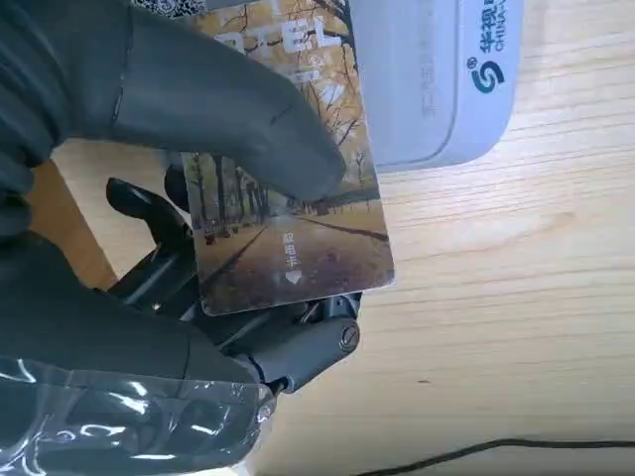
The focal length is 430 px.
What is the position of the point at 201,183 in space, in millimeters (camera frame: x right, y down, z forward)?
(-33, -15, 123)

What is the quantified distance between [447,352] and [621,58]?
0.525 ft

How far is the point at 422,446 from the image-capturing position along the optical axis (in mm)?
305

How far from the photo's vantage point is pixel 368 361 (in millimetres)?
246

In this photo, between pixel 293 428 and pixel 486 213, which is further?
pixel 293 428

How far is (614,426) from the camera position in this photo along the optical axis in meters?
0.27

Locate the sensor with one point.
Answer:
(445,89)

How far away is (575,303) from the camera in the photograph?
0.20 m

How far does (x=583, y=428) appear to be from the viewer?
277 mm

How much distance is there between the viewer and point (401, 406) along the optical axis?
0.27 meters

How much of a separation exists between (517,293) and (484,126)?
3.76 inches

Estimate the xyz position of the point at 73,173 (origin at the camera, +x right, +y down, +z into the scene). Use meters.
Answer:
(-0.101, -0.027, 0.179)

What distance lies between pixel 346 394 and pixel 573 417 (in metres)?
0.15

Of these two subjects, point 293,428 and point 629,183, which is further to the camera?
point 293,428

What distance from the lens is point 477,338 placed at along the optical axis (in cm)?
22.7

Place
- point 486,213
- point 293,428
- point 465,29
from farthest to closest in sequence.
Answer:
point 293,428, point 486,213, point 465,29

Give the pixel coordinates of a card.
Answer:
(302,239)

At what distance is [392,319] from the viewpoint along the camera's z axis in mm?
222

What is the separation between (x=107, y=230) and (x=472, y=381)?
0.21 meters
